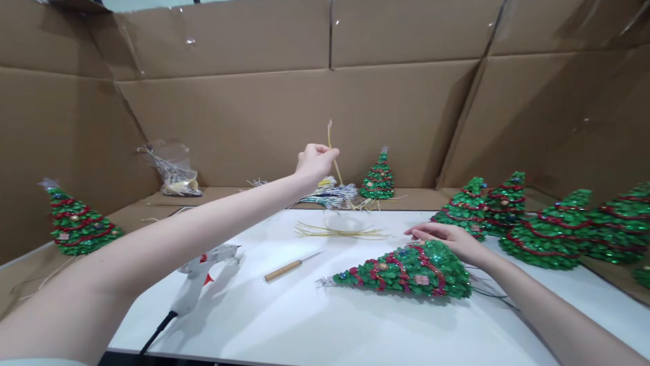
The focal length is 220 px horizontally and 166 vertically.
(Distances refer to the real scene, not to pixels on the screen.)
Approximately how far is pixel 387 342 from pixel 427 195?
52.3cm

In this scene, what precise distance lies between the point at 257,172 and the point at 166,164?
319 millimetres

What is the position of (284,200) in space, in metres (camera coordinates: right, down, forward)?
(-0.051, 0.029, 0.261)

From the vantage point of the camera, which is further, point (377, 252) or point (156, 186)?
point (156, 186)

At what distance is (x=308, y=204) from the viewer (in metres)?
0.594

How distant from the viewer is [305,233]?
471mm

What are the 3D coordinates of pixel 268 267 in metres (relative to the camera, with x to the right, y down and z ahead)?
(-0.100, 0.197, 0.356)

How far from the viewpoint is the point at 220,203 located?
211 mm

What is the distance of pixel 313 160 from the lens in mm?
307

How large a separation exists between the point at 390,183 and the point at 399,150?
13.6 cm

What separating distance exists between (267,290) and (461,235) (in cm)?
32.7

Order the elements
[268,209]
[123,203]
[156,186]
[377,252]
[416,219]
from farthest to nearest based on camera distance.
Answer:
[156,186] → [123,203] → [416,219] → [377,252] → [268,209]

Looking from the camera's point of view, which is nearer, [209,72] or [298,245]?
[298,245]

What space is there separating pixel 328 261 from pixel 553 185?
76.0 centimetres

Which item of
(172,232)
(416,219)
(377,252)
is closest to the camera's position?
(172,232)

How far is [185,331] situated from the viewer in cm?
24.2

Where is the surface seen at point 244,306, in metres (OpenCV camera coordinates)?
(-0.115, 0.236, 0.282)

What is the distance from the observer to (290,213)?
0.562m

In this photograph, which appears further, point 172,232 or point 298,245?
point 298,245

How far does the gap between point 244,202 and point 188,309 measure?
0.225m

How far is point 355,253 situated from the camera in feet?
1.326

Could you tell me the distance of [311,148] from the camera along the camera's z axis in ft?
1.173

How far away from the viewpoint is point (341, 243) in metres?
0.435
